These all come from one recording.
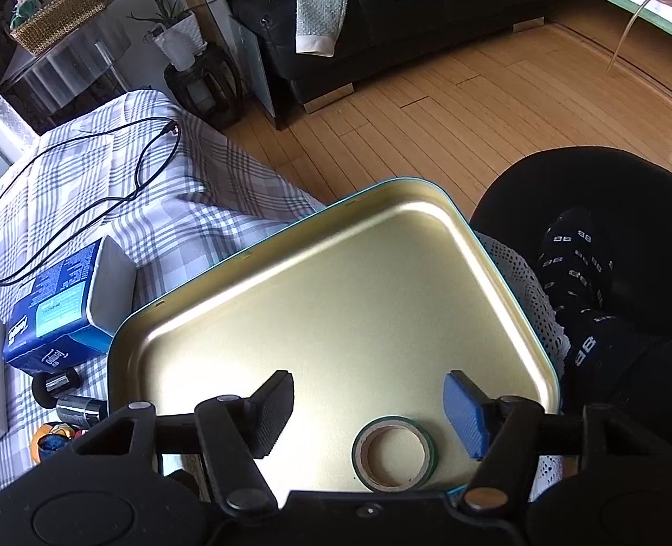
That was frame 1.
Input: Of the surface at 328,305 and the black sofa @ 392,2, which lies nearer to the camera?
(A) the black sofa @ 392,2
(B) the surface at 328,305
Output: B
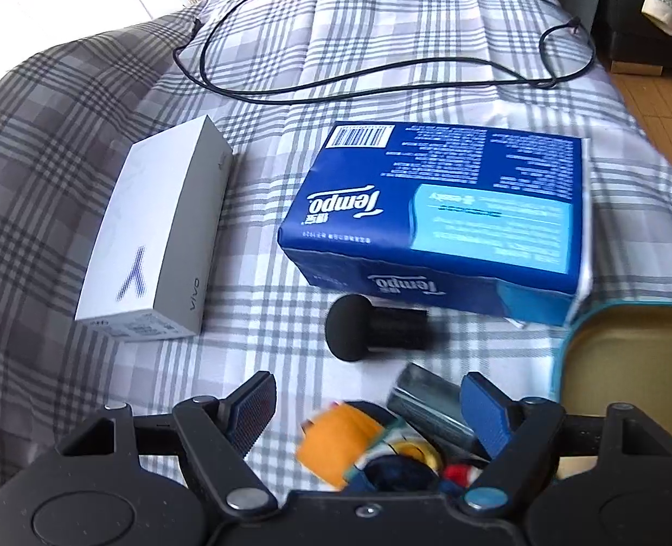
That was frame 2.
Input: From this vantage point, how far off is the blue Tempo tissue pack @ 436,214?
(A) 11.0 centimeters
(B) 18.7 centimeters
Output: B
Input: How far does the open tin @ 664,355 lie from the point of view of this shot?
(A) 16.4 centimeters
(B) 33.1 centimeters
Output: A
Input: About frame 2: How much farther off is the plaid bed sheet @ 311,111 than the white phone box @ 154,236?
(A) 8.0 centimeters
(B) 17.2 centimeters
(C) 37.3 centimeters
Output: A
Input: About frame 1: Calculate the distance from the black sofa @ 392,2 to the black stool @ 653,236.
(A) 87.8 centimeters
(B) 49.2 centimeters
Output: A
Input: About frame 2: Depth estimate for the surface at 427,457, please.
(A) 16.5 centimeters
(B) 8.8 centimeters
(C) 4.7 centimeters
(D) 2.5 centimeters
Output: A
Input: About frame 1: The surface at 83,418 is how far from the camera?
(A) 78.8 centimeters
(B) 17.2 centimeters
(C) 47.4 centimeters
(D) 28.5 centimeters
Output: D
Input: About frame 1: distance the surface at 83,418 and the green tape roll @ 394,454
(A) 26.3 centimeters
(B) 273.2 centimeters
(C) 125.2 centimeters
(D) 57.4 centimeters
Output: A
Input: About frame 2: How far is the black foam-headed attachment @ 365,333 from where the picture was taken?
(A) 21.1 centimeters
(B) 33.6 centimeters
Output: A
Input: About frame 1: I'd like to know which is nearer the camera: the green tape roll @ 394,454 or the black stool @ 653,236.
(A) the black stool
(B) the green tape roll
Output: B
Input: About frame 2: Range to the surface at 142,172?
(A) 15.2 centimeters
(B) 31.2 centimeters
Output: B
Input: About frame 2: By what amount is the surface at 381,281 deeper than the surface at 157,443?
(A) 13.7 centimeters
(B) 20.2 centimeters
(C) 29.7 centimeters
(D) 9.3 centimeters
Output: A
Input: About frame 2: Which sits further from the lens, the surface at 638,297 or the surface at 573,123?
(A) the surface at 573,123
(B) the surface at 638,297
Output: A
